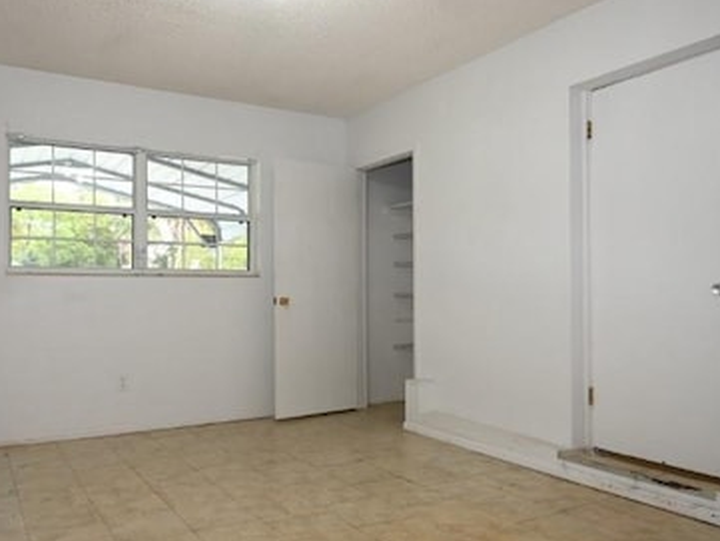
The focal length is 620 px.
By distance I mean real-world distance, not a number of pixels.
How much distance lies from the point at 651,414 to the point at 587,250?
964 mm

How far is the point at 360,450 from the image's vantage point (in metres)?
4.09

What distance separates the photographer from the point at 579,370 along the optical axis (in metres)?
3.67

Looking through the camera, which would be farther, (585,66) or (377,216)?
(377,216)

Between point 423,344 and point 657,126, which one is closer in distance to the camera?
point 657,126

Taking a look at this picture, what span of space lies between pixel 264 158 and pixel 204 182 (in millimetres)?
569

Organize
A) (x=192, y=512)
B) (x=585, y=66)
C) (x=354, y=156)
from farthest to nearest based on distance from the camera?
(x=354, y=156) > (x=585, y=66) > (x=192, y=512)

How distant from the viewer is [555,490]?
3252mm

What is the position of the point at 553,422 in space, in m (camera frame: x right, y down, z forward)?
(1.14, 0.91, 3.75)

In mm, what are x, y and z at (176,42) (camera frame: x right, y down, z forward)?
(-1177, -1447, 3951)

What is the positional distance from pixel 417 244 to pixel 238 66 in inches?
73.4

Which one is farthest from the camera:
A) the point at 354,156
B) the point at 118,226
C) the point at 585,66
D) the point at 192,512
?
the point at 354,156

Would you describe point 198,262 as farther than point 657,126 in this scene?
Yes

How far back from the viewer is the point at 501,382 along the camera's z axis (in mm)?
4123

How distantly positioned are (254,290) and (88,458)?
1.88 m

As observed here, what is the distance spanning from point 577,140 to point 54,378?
3808 mm

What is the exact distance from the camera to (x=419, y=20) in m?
3.74

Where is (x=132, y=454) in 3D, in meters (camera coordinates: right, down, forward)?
(-1.49, 1.20, 3.96)

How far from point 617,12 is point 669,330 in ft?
5.59

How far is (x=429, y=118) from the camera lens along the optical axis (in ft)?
15.7

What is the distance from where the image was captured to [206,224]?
5.06 metres

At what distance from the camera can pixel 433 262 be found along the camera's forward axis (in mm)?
4728

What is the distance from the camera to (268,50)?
4.13 m
